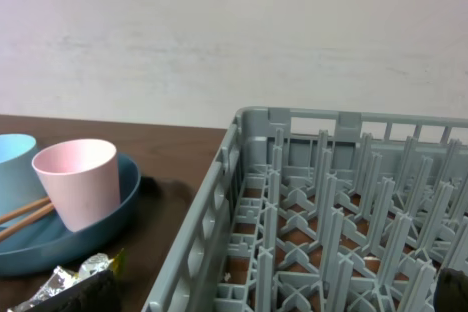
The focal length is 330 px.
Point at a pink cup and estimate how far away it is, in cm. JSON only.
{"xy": [63, 160], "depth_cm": 33.5}
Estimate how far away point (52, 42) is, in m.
0.557
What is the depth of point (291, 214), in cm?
36.8
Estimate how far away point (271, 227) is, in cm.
26.2
